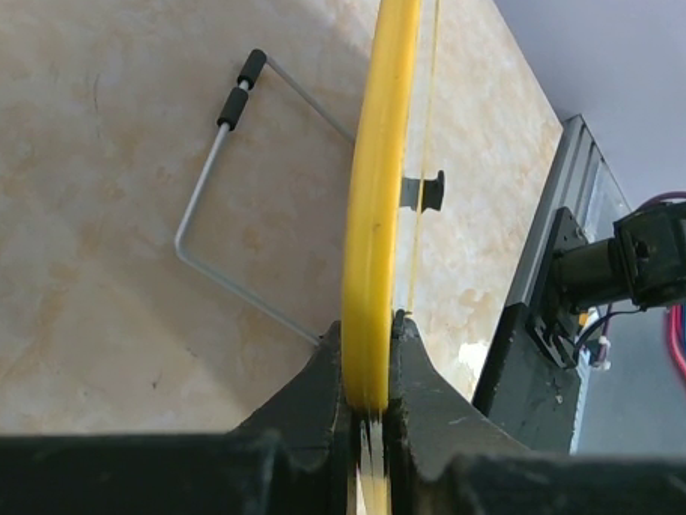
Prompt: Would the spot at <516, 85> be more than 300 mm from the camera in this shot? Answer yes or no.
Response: Yes

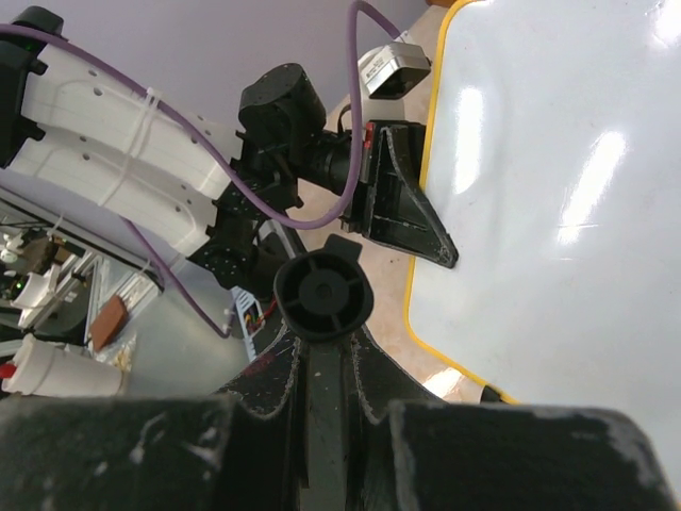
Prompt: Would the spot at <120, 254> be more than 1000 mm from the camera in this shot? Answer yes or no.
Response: No

